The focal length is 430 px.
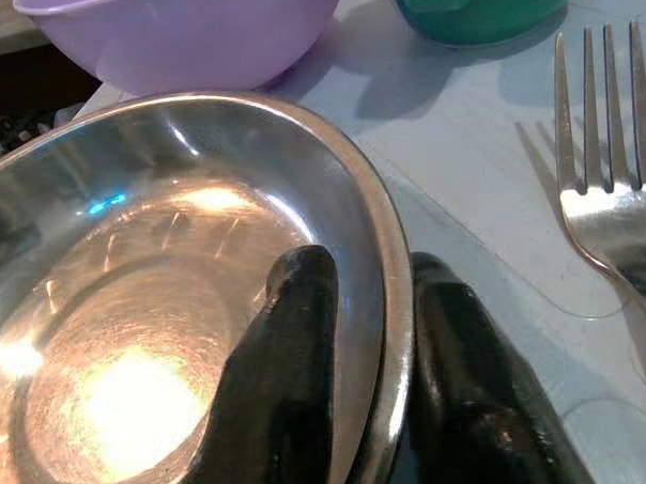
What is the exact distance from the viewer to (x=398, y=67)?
0.19 m

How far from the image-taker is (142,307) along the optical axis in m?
0.14

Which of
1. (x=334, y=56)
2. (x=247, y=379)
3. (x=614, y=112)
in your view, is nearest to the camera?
(x=247, y=379)

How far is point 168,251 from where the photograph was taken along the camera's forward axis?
152mm

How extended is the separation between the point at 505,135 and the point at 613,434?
9.7 centimetres

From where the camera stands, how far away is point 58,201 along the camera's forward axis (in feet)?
0.53

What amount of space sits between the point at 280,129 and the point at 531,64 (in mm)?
106

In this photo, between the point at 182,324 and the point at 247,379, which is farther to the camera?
the point at 182,324

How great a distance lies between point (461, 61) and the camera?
0.591 ft

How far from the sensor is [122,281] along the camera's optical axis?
0.15 meters

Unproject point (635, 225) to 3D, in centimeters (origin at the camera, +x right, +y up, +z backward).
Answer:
(7.7, 0.4, -10.6)

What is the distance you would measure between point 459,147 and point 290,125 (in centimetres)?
6.5

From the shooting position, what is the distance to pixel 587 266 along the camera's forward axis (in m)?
0.11

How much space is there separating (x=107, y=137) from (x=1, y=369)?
0.276 feet

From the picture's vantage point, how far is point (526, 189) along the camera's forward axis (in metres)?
0.13

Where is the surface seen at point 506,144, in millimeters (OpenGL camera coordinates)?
(62, 33, -145)

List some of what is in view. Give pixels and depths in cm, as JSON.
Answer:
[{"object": "fork", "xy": [606, 181], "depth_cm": 11.6}]
